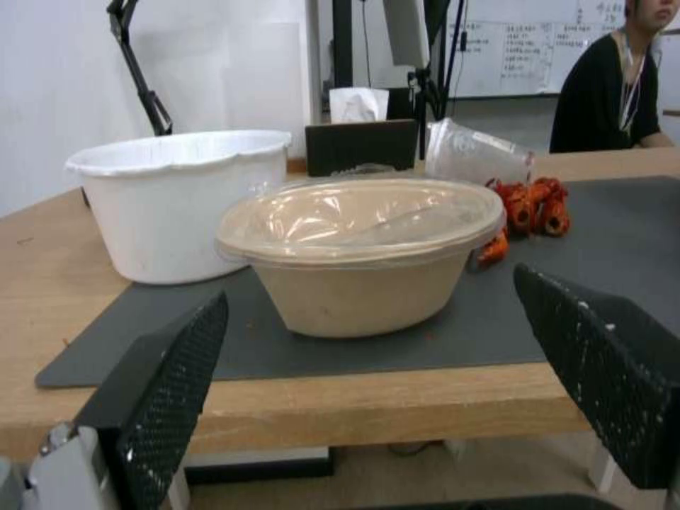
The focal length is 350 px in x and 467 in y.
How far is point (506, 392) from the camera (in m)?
0.198
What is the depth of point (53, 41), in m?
0.721
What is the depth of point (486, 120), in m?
2.669
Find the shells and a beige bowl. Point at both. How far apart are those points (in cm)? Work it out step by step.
Shells: pixel (530, 209), depth ≈ 37.7 cm
Beige bowl: pixel (362, 256), depth ≈ 18.4 cm
Offset across the image ≈ 20.2 cm
Depth offset = 37.7 - 18.4 = 19.3 cm
Distance = √(offset across the image² + depth offset²) = √(20.2² + 19.3²) = 27.9 cm
